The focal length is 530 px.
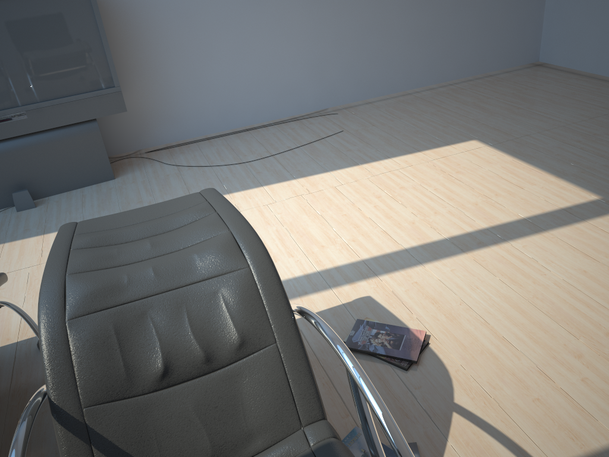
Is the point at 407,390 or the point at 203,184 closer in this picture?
the point at 407,390

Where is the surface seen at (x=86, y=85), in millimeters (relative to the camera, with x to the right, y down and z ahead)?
(-1622, -1065, 3926)

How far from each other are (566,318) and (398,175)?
5.58 ft

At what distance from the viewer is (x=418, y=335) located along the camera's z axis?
2.24 m

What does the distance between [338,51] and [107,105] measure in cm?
216

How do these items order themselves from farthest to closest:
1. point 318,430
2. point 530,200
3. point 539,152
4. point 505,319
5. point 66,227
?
point 539,152, point 530,200, point 505,319, point 66,227, point 318,430

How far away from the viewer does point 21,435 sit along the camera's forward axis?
1.19m

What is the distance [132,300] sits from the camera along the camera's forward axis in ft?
5.25

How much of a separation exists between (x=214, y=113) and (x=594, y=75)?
3.74 meters

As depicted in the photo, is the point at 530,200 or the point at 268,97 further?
the point at 268,97

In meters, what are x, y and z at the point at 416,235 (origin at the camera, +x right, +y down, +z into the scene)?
(0.64, 0.04, 3.00)

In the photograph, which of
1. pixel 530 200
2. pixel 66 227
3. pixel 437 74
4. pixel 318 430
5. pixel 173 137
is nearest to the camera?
pixel 318 430

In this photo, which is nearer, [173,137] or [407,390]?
[407,390]

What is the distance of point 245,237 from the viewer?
69.0 inches

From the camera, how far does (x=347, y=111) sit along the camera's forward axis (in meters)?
5.14

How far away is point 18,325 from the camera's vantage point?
2660 mm

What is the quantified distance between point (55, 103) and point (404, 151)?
2.63 metres

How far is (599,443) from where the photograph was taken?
5.72 ft

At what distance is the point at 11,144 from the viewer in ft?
12.6

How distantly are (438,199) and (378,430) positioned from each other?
1.82 meters

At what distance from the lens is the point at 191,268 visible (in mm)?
1686

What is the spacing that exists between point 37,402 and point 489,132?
384 cm

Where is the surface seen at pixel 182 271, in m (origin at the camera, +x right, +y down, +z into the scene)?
(-0.39, 0.14, 1.68)
